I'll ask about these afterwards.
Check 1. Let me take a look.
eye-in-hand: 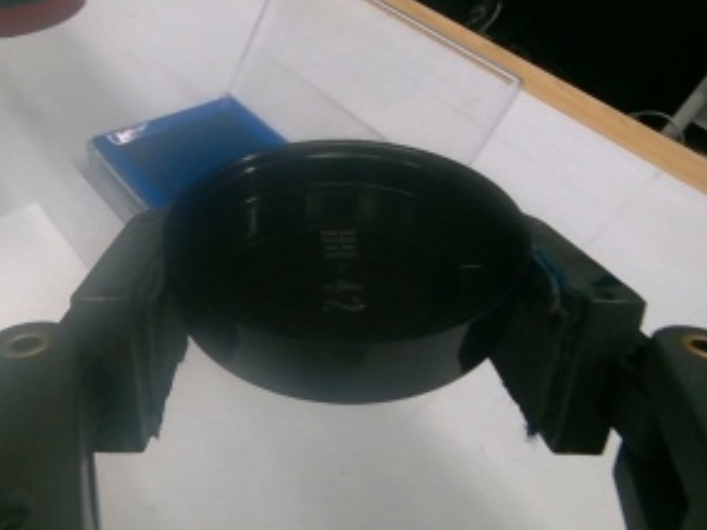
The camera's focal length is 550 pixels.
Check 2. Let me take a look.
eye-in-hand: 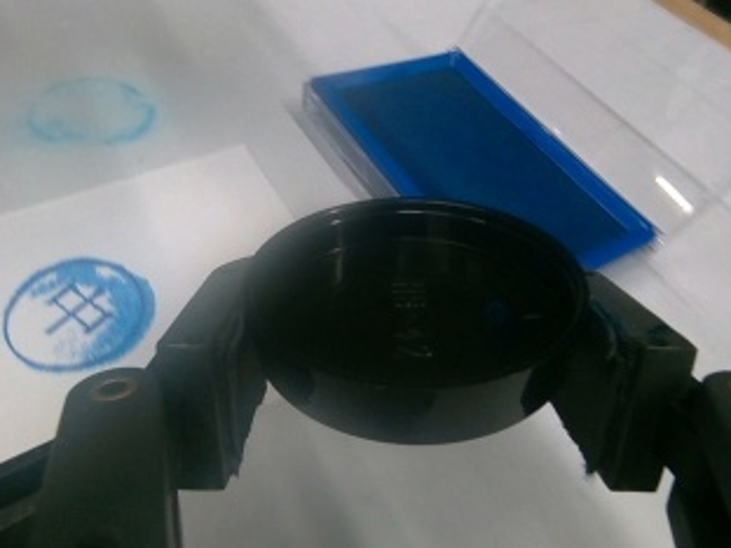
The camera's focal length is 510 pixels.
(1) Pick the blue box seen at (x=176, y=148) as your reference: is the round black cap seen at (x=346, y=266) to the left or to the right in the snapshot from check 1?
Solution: Right.
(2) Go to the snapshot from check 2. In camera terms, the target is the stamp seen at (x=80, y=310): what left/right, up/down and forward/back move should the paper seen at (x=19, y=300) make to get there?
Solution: Right 1.8cm; down 0.3cm; forward 0.1cm.
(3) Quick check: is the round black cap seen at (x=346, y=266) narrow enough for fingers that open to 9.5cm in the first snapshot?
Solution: Yes.
